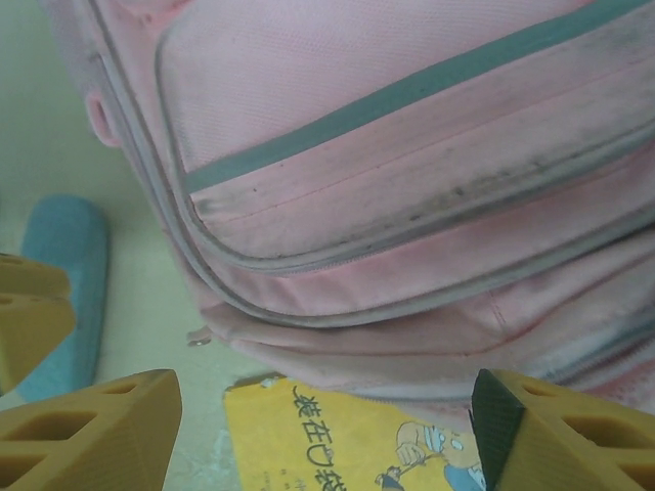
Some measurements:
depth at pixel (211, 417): 28 cm
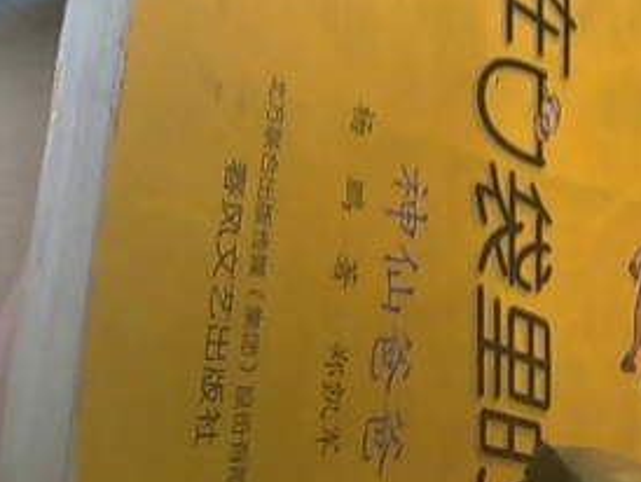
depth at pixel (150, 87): 8 cm
